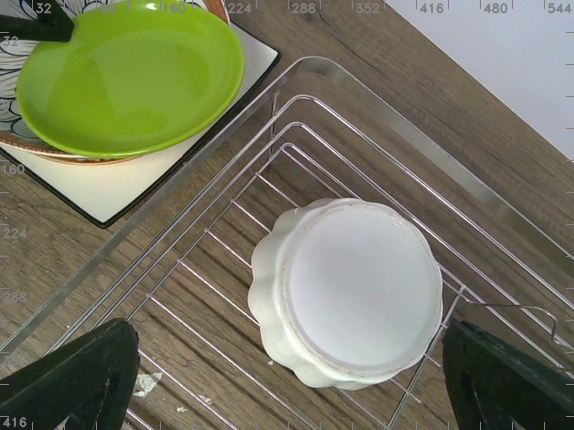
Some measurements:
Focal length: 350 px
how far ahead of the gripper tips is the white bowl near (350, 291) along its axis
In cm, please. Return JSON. {"result_cm": 10.7}
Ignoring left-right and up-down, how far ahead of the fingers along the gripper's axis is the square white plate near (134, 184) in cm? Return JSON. {"result_cm": 17.1}
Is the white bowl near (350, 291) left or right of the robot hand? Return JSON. {"result": "right"}
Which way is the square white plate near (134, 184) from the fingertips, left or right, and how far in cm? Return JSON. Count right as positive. {"right_cm": -11.6}
